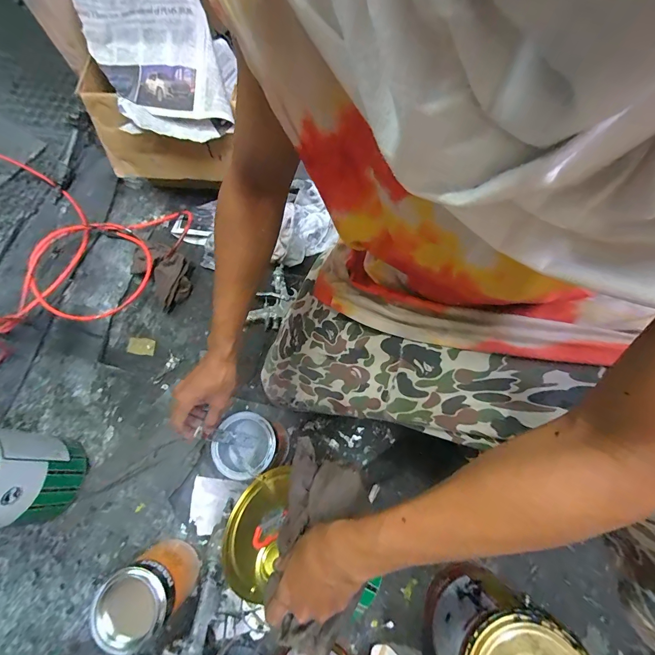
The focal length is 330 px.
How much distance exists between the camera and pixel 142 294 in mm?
816

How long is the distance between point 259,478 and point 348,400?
0.605 feet

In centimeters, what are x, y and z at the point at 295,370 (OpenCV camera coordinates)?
(-5.5, 7.7, 58.0)

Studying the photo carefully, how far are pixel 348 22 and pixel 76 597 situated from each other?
3.026 ft

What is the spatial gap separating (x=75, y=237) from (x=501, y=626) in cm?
113.8

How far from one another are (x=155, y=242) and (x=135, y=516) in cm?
62.2

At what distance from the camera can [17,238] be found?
35.92 inches

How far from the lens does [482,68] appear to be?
146mm

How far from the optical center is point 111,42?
65.7cm

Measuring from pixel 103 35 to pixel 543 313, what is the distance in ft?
2.974

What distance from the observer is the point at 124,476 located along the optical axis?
678 mm

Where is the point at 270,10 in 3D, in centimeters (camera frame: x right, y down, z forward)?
(-3.4, -19.2, 20.7)

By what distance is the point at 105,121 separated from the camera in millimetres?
726

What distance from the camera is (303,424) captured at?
696mm

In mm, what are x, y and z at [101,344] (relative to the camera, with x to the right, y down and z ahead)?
(-522, 42, 781)

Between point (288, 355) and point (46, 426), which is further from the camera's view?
point (46, 426)

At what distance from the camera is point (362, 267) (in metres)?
0.489

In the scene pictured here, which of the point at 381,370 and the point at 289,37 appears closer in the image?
the point at 289,37

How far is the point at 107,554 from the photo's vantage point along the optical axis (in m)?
0.634

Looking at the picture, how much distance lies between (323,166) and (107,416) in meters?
0.726

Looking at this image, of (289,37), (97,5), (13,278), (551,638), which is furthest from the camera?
(13,278)

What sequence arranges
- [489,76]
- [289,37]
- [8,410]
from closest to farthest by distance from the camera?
[489,76], [289,37], [8,410]
